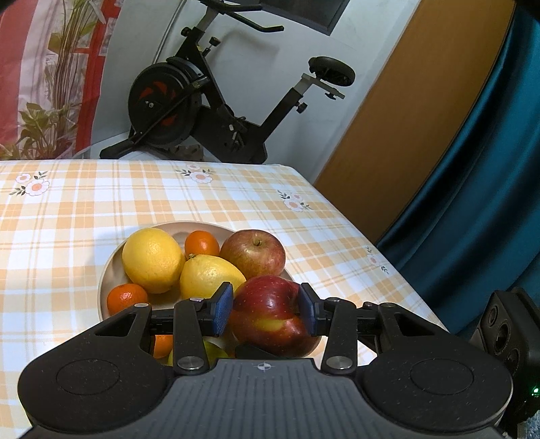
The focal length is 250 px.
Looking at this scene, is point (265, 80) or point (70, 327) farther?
point (265, 80)

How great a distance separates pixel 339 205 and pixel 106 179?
727 millimetres

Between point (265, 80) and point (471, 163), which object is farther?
point (265, 80)

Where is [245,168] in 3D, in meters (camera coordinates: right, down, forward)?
(-0.038, -0.123, 0.502)

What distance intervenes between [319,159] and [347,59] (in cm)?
58.2

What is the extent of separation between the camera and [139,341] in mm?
67

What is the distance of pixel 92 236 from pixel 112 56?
1.286 metres

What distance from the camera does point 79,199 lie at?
0.837 ft

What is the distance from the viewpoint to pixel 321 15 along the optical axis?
0.976m

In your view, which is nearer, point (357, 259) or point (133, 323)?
point (133, 323)

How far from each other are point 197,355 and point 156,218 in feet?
0.849

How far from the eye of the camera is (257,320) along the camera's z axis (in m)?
0.140

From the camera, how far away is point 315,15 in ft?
3.246

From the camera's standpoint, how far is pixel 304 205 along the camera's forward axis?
473 mm

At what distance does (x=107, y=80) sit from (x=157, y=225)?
1305 millimetres

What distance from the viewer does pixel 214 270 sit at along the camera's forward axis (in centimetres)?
19.2

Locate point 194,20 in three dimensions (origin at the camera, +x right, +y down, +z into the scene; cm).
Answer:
(-41.2, -123.5, 107.0)

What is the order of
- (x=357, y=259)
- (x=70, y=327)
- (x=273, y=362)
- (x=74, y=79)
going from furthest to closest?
(x=74, y=79) > (x=357, y=259) > (x=70, y=327) > (x=273, y=362)

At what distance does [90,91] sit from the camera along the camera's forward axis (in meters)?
0.622

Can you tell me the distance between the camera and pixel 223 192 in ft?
1.292

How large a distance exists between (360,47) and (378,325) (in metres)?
1.365

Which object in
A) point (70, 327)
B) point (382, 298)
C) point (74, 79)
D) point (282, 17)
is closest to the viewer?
point (70, 327)

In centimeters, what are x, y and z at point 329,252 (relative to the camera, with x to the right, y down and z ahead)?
(10.2, 3.7, 38.7)
